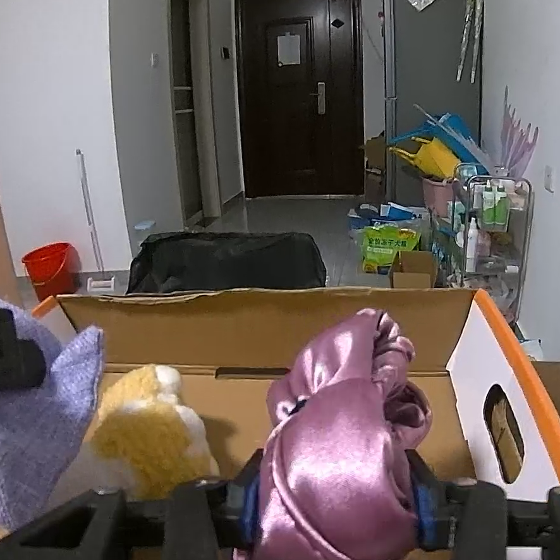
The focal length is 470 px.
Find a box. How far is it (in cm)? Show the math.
Position in the image: (414, 271)
Edge pixels: (391, 269), (437, 269)
Apparent span = 437 - 391 = 46 px
True span ≈ 19.6 cm
Depth = focal length × true span / apparent span = 470 × 19.6 / 46 = 200.3 cm
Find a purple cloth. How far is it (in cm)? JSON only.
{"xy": [337, 519], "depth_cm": 9.8}
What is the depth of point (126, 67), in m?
2.113
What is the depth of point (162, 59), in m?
2.518
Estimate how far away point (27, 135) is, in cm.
212.2
